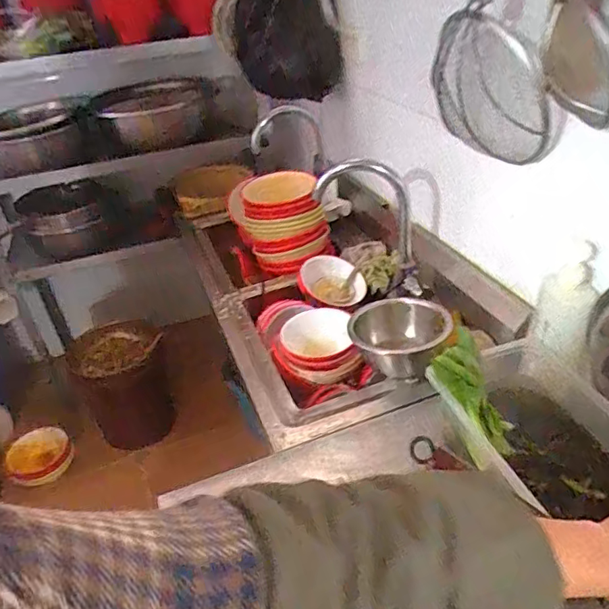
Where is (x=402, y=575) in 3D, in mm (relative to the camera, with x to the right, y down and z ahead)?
(58, 161, 307)

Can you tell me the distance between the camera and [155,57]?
5.817 feet

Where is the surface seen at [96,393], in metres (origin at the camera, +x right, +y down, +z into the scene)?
(-0.645, 0.277, 1.605)

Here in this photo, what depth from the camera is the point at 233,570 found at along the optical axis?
26.5 centimetres

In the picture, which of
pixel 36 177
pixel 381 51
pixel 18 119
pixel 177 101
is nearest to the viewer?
pixel 381 51

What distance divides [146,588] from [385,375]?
817 millimetres

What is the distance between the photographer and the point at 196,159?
1.954 meters

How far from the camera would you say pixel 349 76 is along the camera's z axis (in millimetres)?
1363

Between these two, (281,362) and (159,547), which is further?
(281,362)

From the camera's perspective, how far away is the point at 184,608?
0.241 meters

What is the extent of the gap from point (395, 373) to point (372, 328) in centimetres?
13.1

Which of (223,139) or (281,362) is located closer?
(281,362)

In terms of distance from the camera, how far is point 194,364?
1669 mm

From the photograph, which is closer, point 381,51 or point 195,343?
point 381,51

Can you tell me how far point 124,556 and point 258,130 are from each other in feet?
4.510

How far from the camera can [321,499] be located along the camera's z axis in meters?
0.322

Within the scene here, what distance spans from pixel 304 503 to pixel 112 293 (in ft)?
7.197

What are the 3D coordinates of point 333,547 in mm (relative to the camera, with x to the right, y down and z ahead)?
(17, 144, 306)

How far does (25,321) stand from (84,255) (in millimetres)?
300

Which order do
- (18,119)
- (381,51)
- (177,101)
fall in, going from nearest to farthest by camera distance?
(381,51) < (18,119) < (177,101)

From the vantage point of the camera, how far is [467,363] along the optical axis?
30.76 inches

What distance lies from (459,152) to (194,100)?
1040 millimetres

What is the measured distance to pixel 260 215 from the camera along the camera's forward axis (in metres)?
1.415
